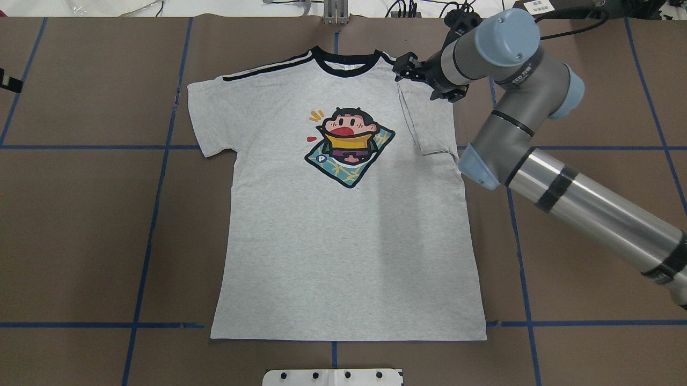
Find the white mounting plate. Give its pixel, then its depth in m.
(366, 377), 0.711 m
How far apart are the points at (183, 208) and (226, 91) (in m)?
0.313
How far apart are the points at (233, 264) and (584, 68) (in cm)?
100.8
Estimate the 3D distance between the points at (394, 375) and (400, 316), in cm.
11.0
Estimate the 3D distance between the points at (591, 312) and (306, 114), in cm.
76.3
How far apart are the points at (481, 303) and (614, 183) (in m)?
0.437
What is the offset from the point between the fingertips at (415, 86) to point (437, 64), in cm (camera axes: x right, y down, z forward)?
0.7, 0.7, -16.3
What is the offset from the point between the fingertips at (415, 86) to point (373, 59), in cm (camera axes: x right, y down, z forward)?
-8.0, -11.4, 15.6
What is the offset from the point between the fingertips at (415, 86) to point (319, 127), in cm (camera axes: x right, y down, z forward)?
-21.8, 7.5, 8.7
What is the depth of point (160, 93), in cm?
94.3
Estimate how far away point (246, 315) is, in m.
0.759
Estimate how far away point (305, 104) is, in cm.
93.6
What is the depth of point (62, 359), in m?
0.729
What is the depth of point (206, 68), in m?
0.974
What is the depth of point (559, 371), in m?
0.733
